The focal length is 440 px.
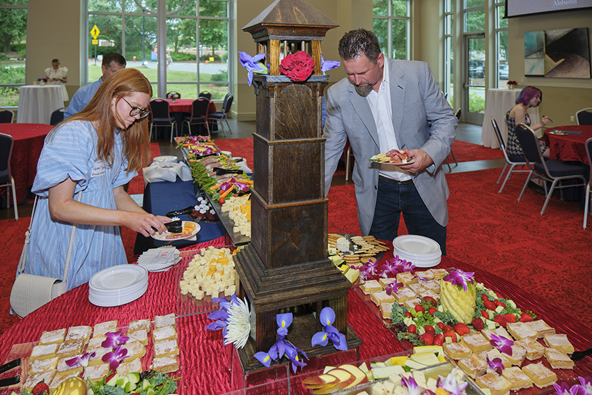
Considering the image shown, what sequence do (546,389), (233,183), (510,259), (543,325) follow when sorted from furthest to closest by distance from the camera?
1. (510,259)
2. (233,183)
3. (543,325)
4. (546,389)

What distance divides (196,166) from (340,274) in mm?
2522

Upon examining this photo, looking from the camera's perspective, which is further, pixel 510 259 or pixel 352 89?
pixel 510 259

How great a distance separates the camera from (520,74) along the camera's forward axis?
9.59 m

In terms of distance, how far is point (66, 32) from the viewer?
11.9 metres

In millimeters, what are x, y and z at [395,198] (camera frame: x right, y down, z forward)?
(509, 7, 2230)

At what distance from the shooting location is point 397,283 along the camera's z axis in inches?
55.5

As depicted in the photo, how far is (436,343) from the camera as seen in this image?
1144 millimetres

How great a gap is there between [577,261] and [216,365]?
351 centimetres

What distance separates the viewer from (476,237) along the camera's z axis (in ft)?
13.6

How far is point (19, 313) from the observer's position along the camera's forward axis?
1559 millimetres

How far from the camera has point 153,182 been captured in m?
3.65

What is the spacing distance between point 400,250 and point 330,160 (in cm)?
61

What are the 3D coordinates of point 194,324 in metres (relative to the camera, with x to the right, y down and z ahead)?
(-0.29, 0.36, 1.25)

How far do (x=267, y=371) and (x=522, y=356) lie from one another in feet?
2.06

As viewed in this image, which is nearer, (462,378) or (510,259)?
(462,378)

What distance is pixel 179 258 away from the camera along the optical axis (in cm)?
166

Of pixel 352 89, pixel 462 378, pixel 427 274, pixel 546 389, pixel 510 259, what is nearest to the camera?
pixel 462 378

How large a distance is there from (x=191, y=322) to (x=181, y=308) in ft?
0.26

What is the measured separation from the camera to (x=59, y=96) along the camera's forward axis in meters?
10.1

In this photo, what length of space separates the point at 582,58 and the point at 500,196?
4.71m

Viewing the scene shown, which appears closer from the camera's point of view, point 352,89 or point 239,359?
point 239,359

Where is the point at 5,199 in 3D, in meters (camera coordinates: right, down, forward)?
(-3.34, 0.02, 5.04)
